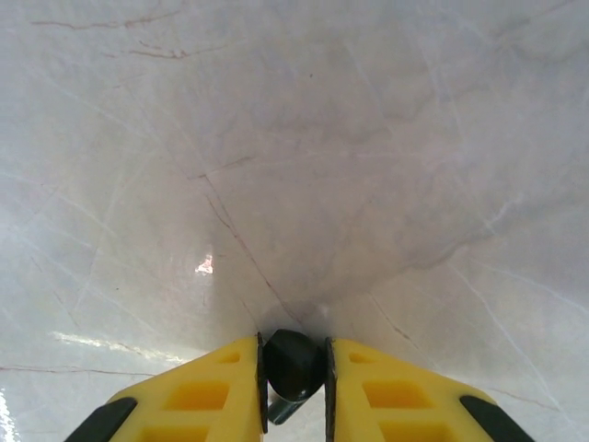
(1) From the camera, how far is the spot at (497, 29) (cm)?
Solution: 6.1 cm
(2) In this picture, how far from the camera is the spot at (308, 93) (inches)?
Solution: 2.7 in
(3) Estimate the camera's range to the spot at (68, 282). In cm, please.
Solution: 9.2 cm
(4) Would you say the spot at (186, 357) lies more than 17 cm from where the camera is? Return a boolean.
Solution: false
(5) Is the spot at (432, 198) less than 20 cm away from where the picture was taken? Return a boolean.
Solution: true
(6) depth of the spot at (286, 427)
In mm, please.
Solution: 106 mm
